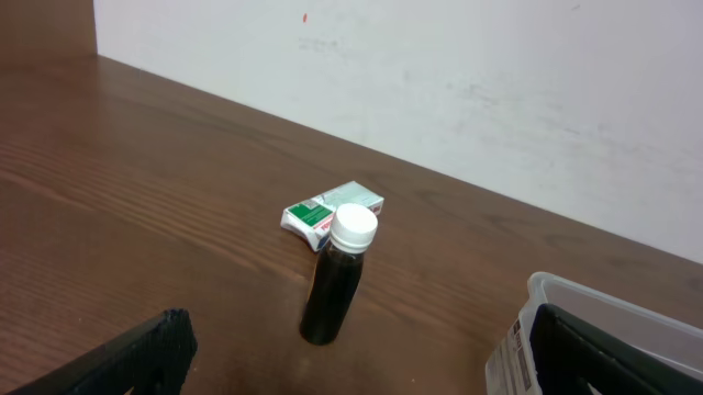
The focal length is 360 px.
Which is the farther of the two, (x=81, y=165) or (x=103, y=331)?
(x=81, y=165)

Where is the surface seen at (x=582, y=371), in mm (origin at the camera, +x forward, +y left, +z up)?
(67, -43, -33)

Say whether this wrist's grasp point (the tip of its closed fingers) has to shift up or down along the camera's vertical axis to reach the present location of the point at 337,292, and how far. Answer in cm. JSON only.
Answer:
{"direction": "down", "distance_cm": 3.1}

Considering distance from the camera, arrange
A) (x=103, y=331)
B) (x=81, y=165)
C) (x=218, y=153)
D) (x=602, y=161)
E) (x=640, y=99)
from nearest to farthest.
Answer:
(x=103, y=331), (x=81, y=165), (x=218, y=153), (x=640, y=99), (x=602, y=161)

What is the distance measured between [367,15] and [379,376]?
1.570 ft

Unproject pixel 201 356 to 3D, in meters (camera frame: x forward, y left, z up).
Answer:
(0.244, 0.105, -0.109)

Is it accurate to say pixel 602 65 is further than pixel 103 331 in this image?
Yes

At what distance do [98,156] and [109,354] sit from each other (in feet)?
1.360

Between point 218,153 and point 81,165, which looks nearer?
point 81,165

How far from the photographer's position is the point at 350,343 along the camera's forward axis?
28.7 cm

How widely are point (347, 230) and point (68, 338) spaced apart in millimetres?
194

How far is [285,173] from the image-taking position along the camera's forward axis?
477 millimetres

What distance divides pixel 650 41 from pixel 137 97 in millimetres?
735

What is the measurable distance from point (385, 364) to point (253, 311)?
0.113m

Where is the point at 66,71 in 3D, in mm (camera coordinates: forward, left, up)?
(545, 445, 196)

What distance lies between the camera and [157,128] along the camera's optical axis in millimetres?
482

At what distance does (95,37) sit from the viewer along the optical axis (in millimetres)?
620

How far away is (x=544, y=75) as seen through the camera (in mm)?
517

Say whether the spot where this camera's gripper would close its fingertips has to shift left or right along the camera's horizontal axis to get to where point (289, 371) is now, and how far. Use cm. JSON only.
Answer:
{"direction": "left", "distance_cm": 4.5}

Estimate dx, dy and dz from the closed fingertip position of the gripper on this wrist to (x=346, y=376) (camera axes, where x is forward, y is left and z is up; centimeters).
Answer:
(16.7, 0.5, -9.8)

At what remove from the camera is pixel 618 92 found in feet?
1.670

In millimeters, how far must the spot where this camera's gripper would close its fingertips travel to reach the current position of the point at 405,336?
235

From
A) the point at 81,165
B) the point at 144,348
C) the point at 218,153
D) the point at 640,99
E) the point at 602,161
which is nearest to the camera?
the point at 144,348

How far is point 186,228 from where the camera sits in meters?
0.342

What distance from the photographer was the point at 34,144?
1.255ft

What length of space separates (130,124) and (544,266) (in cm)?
58.0

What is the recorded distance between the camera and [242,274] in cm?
31.4
